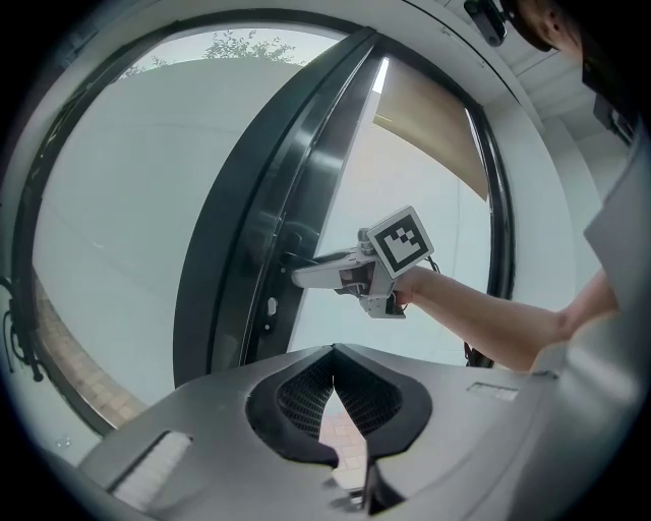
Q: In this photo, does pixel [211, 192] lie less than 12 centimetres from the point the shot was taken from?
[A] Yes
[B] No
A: B
